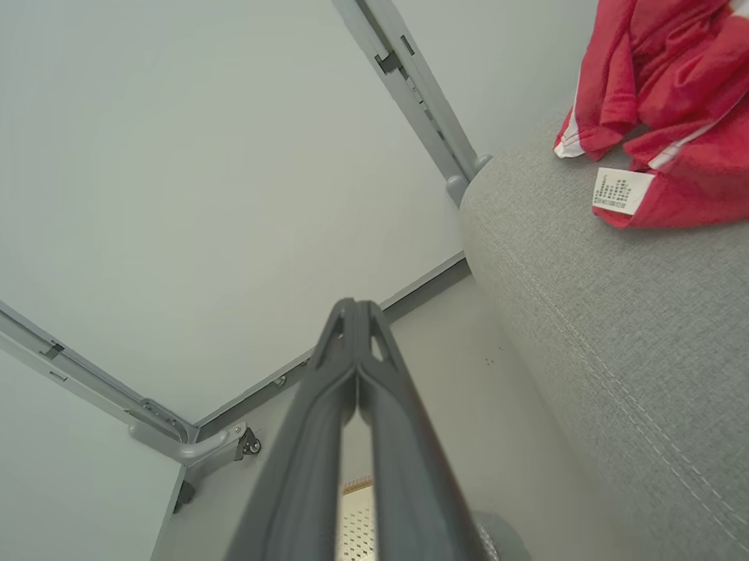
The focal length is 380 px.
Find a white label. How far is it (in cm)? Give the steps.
Position in the image: (622, 185)
Edge pixels: (617, 211), (627, 171)
Size in the image = √((627 − 617)² + (211 − 171)²) = 41 px
Physical size ≈ 2.5 cm
Depth = focal length × physical size / size in the image = 380 × 2.5 / 41 = 23.2 cm
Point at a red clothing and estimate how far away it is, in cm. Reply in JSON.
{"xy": [716, 71], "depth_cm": 18.8}
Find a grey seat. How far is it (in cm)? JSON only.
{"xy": [675, 324], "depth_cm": 20.4}
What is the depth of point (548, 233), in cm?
31.9
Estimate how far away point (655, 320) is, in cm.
21.4
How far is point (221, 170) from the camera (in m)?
0.741
